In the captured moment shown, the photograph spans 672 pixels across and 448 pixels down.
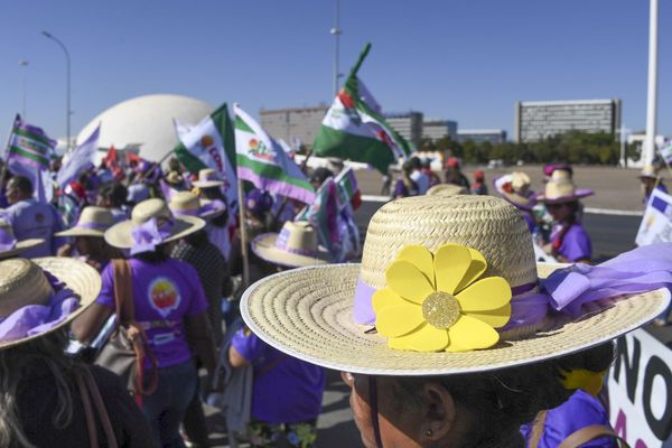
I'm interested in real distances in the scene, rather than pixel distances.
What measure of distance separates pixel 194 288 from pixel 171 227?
2.01 ft

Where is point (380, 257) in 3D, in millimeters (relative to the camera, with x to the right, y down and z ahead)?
(97, 73, 1300)

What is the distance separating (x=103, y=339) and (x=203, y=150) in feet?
8.57

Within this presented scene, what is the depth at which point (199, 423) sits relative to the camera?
4004 millimetres

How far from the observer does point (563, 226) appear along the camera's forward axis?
16.2 feet

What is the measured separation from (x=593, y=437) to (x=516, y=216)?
857 millimetres

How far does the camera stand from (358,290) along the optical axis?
140 centimetres

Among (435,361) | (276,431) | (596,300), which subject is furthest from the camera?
(276,431)

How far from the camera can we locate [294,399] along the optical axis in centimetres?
322

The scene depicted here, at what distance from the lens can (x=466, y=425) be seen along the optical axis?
1.25 metres

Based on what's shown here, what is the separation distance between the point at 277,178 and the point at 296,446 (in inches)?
84.3

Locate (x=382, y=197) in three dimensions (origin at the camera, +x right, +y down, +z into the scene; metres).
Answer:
(1.89, -1.07, 24.00)

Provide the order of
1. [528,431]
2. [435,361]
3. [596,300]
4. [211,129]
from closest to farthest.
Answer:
[435,361] < [596,300] < [528,431] < [211,129]

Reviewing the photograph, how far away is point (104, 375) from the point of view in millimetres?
2057

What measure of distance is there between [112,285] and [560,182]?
13.3ft

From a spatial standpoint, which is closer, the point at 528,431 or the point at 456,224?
the point at 456,224

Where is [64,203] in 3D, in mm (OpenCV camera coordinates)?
(-4159, -317, 9047)

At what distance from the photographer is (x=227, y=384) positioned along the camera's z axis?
3201 mm

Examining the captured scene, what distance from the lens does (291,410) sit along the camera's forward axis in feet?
10.6

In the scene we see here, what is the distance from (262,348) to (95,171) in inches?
405

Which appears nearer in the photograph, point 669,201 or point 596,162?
point 669,201

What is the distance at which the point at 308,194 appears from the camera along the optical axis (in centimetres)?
476

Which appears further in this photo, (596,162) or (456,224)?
(596,162)
